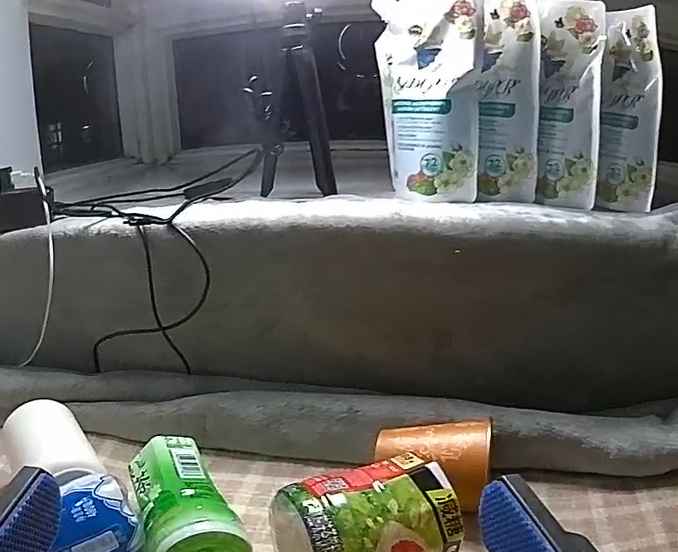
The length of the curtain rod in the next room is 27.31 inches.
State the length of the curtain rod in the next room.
27.31 inches
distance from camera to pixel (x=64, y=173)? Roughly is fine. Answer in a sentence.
The camera is 89 cm from pixel (x=64, y=173).
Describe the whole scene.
Several containers, including a green one and an orange cup, lie or stand on a checked cloth in front of a grey plush-covered ledge. On the ledge are a row of white floral pouches, some dark cables and the legs of a black stand, with dark windows behind. Two dark gripper tips with blue textured pads show at the bottom of the view.
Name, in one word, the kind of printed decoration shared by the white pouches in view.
Flowers
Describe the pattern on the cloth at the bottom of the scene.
It has a checked pattern in beige and light tones.
